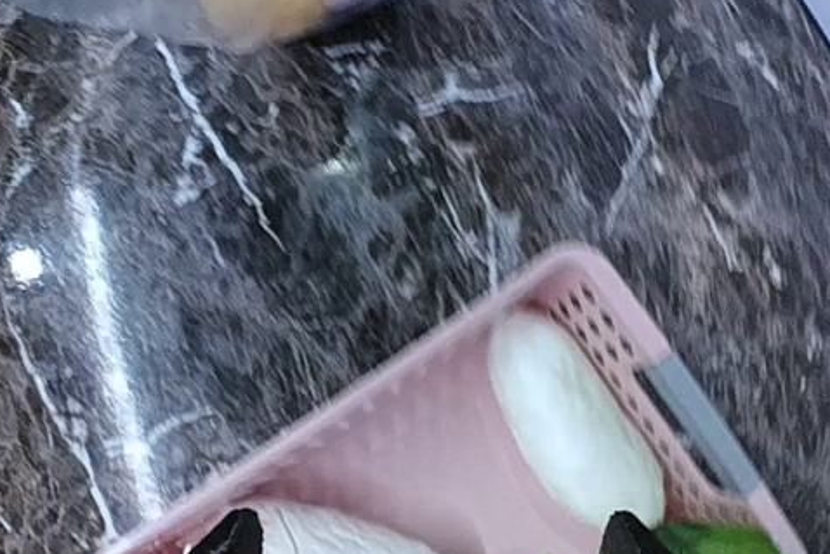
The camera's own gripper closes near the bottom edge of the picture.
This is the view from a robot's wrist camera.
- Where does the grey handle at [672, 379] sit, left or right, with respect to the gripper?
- Easy: right.
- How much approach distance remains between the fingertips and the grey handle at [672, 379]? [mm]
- Roughly 127 millimetres.
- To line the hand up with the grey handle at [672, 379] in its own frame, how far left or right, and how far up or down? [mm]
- You'd move 103 millimetres right and 68 millimetres down.
